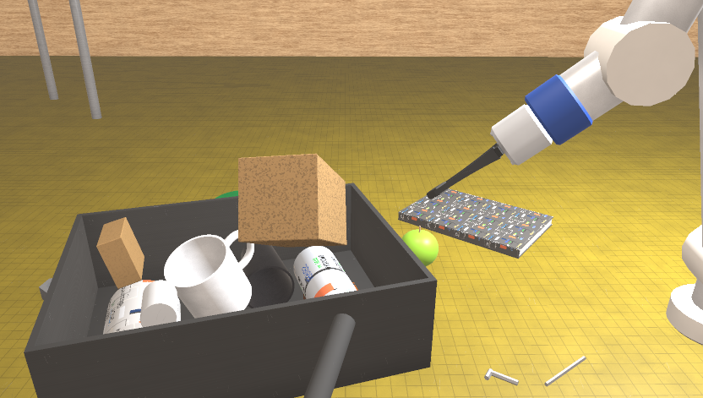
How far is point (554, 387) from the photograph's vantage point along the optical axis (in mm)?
591

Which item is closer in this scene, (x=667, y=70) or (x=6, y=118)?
(x=667, y=70)

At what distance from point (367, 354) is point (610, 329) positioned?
1.110 ft

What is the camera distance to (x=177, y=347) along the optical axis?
507 mm

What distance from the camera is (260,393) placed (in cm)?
55.9

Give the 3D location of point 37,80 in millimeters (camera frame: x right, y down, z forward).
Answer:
(-1323, -499, 2219)

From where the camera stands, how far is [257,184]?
1.886 feet

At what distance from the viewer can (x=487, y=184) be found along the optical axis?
115.3cm

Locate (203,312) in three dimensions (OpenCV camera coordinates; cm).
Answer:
(-17.6, 13.4, 62.4)

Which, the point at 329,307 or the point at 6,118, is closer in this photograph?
the point at 329,307

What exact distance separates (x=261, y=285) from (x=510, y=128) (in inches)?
15.97

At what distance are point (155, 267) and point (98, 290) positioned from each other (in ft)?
0.276

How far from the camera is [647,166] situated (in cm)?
126.7

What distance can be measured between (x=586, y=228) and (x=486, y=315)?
0.361m

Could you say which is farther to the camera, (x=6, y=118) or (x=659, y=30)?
(x=6, y=118)

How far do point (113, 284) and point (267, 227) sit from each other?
34.3cm

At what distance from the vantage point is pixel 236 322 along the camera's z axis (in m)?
0.516

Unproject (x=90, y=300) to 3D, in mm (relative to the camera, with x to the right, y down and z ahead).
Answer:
(-353, 137, 712)

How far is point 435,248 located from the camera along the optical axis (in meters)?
0.808

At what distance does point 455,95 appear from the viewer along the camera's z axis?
1975 millimetres
